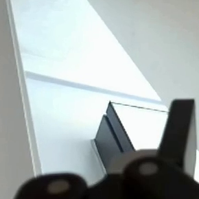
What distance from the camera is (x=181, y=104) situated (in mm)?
147

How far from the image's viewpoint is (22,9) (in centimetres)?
99.6

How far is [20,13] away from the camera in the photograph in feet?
3.28

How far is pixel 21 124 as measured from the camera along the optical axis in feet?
1.34

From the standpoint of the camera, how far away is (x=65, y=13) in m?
1.01

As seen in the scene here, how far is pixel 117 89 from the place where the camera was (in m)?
0.95

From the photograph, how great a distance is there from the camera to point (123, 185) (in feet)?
0.38

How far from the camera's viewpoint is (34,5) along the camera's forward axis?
3.254 feet

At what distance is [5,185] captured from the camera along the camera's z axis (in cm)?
32.6
